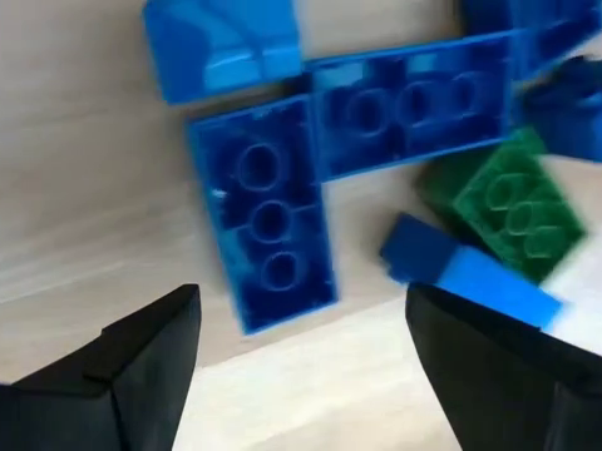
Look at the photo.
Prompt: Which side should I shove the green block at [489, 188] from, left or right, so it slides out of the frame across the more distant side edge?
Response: Right.

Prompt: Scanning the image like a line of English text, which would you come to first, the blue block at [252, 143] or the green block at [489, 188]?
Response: The blue block.

